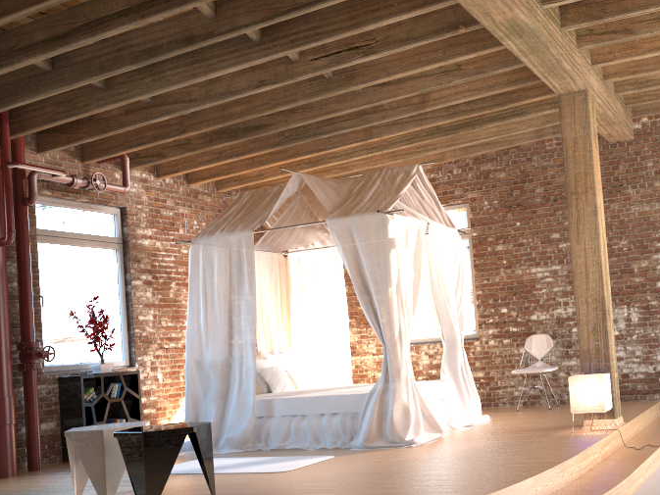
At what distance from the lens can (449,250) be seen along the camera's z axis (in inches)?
354

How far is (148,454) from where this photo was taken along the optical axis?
541 cm

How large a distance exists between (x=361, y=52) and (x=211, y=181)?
4639mm

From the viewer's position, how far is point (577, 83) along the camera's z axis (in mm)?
7732

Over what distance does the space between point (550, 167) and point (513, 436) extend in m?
4.31

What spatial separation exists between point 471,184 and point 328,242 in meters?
2.26

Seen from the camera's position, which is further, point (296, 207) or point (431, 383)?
point (296, 207)

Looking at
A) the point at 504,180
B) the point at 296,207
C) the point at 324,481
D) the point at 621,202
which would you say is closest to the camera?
the point at 324,481

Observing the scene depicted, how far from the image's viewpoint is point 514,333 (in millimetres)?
10750

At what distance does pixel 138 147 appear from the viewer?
363 inches

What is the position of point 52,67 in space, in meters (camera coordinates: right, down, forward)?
(-2.23, -1.44, 7.35)

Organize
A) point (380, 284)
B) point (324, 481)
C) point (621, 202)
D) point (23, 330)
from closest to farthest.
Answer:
point (324, 481) < point (380, 284) < point (23, 330) < point (621, 202)

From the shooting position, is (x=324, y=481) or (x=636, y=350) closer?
(x=324, y=481)

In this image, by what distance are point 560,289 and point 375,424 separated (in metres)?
3.95

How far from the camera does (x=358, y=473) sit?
6.12 m

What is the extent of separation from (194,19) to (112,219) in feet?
12.6

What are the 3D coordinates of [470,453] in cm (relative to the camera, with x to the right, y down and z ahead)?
(111, 162, 667)

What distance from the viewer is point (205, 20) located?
6.67 m

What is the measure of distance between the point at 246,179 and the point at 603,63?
5004 mm

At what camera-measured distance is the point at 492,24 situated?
618 cm

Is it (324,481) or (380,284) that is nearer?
(324,481)

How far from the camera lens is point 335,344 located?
10038mm

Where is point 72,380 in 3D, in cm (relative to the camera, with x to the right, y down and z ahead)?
(-253, 133, 880)
